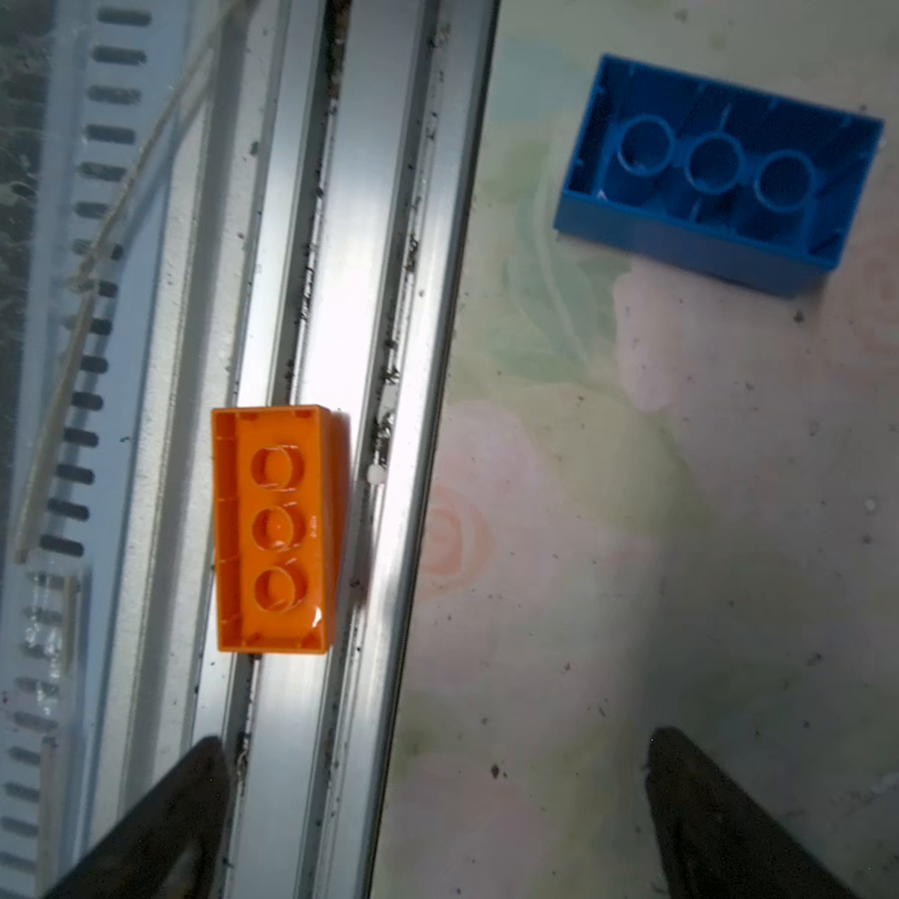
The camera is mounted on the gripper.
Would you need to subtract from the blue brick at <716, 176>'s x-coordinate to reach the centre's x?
Yes.
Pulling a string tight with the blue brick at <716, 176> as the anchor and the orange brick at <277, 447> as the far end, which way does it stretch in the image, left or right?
Left.
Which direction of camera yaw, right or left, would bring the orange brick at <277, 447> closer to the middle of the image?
Left.
